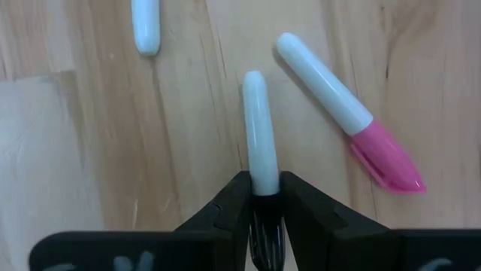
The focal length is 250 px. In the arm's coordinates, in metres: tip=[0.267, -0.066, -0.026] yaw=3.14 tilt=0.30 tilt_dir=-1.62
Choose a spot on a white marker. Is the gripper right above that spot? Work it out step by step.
White marker: at (255, 129)
Going straight down, the gripper lands at: (264, 178)
Error right in the picture ≈ -0.006 m
Error up in the picture ≈ 0.023 m
Picture right, in the arm's axes = (cos(yaw), sin(yaw)) = (cos(3.14), sin(3.14)) = (-1.000, 0.002)
Picture up, in the arm's axes = (-sin(yaw), cos(yaw)) = (-0.002, -1.000)
Move = error right × picture right + error up × picture up = -0.006 × (-1.000, 0.002) + 0.023 × (-0.002, -1.000) = (0.006, -0.023) m
New position = tip + move = (0.267, -0.066) + (0.006, -0.023) = (0.273, -0.089) m
Distance to move = √(0.006² + (-0.023)²) = 0.024 m
Lined up (within 0.02 m)? 0.024 ≥ 0.02, so no
